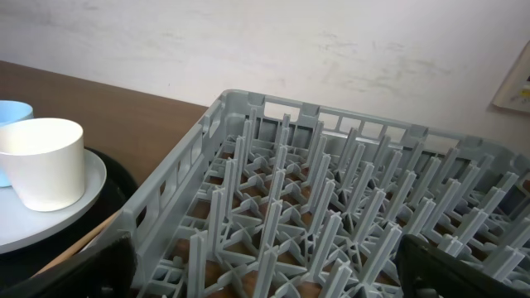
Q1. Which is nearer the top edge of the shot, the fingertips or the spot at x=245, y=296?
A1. the fingertips

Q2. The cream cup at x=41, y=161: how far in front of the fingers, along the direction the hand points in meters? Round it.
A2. ~0.15 m

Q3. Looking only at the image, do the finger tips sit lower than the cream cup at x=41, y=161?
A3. yes

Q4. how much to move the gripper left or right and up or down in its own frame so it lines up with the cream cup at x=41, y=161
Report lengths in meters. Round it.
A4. 0.21 m to the left / 0.05 m down

